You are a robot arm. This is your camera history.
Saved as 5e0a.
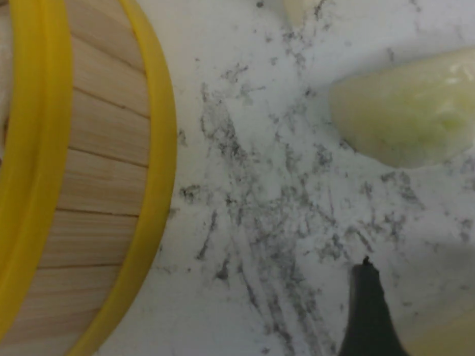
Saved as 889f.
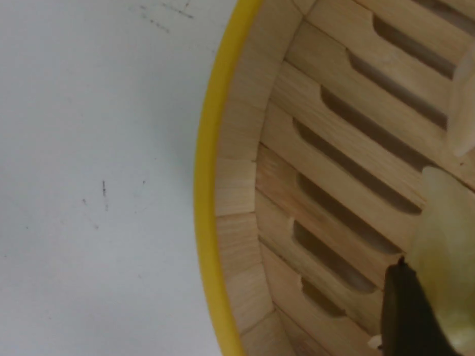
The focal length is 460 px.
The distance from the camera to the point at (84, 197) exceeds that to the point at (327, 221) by 93 millimeters.
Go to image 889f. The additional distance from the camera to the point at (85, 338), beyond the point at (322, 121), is 87 millimeters.
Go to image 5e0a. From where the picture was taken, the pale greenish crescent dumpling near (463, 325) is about 120 millimeters away.
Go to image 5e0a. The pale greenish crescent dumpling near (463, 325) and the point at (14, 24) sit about 152 millimeters from each other.
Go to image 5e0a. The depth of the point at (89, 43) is 157 millimeters.
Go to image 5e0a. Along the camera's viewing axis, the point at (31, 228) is 135 millimeters out.
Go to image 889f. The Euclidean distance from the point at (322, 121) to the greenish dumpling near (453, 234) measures 58 millimeters.
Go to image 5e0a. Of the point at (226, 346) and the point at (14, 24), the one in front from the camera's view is the point at (14, 24).
